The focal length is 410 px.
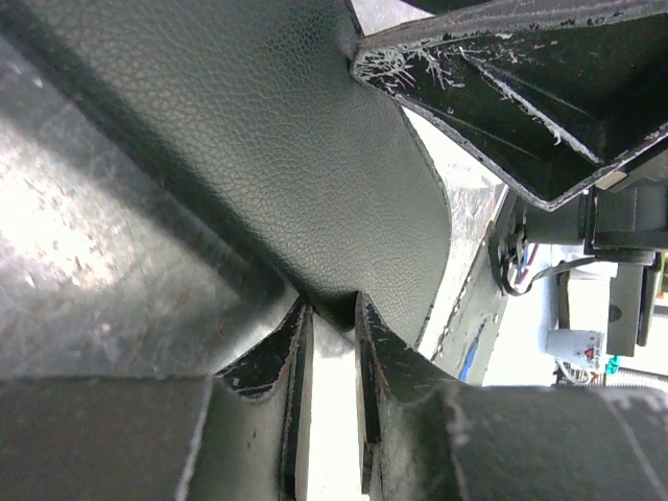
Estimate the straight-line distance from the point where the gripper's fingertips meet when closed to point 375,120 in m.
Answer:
0.077

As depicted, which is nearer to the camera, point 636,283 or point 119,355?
point 119,355

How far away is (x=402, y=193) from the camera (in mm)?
189

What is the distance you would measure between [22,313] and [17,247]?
0.046 feet

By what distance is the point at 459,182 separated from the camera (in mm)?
307

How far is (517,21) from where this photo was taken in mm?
116

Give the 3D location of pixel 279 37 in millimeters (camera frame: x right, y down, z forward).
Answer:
(-19, -66, 124)

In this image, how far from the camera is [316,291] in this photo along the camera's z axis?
0.147 meters

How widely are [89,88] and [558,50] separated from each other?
12.6 cm

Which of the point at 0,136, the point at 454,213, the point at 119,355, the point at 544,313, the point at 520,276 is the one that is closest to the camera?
the point at 0,136

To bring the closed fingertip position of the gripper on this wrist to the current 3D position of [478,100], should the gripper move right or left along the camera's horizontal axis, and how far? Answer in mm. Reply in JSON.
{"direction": "right", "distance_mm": 49}

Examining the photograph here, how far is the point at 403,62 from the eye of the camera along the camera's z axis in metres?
0.139

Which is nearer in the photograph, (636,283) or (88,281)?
(88,281)

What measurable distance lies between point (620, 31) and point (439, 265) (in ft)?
0.450

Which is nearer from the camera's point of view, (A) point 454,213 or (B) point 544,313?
(A) point 454,213

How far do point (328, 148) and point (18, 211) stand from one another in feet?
0.304

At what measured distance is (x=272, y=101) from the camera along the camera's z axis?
12.4cm

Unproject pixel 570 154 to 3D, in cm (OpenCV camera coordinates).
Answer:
(7.8, -3.3, 13.8)

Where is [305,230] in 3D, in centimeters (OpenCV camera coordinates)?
(-1.2, -0.7, 13.9)

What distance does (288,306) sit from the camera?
156 mm

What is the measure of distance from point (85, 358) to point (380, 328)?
76mm

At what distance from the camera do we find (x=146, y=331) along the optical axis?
10.9 centimetres

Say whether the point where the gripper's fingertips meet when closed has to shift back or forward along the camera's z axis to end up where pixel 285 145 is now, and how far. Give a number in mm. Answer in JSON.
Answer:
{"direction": "back", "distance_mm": 20}

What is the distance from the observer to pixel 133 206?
0.104 m

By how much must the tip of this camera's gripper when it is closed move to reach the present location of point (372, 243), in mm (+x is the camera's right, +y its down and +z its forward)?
(15, -22, 21)

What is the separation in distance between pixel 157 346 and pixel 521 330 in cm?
51.4

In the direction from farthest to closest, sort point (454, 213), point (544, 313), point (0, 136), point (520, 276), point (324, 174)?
point (544, 313) > point (520, 276) > point (454, 213) > point (324, 174) > point (0, 136)
